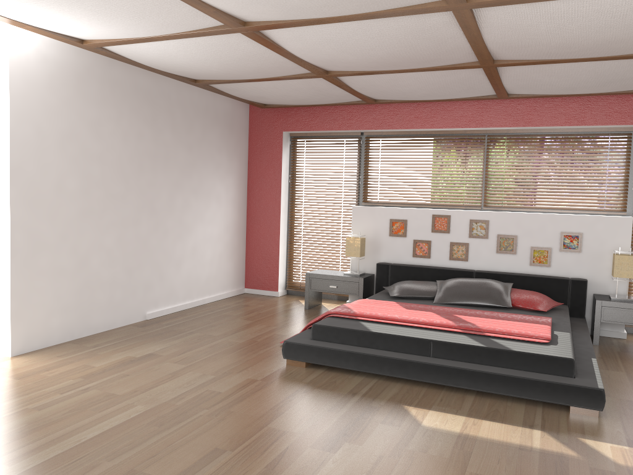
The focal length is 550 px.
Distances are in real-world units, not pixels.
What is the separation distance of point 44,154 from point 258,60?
1836mm

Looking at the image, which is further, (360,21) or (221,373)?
(221,373)

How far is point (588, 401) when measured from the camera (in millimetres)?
3336

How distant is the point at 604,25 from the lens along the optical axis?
316 cm

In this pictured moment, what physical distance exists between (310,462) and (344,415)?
618 millimetres

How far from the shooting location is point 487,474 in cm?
260

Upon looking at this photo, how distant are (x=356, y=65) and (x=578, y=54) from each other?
5.25 feet

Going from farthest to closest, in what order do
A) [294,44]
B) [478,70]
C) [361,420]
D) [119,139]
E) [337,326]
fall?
[119,139] > [478,70] > [337,326] > [294,44] > [361,420]

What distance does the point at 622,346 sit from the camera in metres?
5.12

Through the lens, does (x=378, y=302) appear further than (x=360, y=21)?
Yes

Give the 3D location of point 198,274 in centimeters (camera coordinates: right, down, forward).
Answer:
(-136, 43, 628)

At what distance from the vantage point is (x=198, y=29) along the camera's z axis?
12.1 feet

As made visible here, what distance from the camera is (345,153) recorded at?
6.76 meters

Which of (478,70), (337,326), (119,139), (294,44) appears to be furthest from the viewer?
(119,139)

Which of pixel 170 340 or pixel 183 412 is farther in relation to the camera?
pixel 170 340

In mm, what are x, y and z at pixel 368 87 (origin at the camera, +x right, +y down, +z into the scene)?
(499, -1432, 5238)

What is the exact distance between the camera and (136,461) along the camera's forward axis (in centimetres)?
260

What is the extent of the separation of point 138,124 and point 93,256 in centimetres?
134

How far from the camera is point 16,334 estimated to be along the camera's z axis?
4.18 meters

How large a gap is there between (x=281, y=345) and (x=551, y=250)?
2977 mm

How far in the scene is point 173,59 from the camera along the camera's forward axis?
14.3 ft

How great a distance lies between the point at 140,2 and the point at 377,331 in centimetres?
266

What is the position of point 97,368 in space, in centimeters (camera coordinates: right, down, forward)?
(-157, 94, 394)
